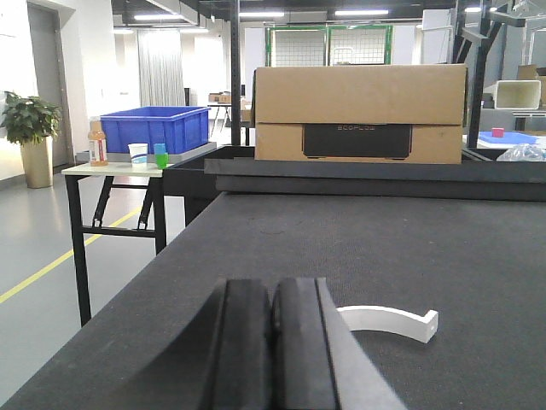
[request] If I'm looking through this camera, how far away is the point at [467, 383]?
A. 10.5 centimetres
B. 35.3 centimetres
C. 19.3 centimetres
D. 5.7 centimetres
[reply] B. 35.3 centimetres
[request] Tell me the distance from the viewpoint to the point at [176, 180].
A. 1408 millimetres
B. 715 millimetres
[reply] A. 1408 millimetres
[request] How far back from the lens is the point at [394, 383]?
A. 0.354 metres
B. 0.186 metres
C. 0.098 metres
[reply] A. 0.354 metres
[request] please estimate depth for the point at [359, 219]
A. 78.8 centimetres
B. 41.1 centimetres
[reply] A. 78.8 centimetres
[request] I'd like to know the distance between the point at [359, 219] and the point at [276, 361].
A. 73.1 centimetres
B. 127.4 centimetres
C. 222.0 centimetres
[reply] A. 73.1 centimetres
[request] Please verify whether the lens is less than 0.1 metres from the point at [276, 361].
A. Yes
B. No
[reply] A. Yes
